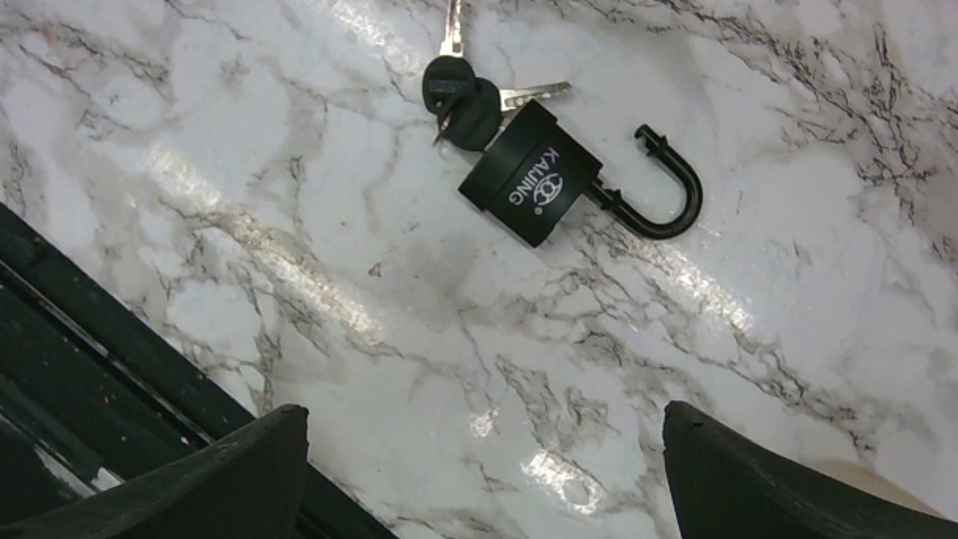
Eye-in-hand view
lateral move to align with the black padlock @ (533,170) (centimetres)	1.9 to the right
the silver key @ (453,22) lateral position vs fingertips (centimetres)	2.0 to the left
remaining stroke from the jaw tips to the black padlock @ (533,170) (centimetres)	16.6
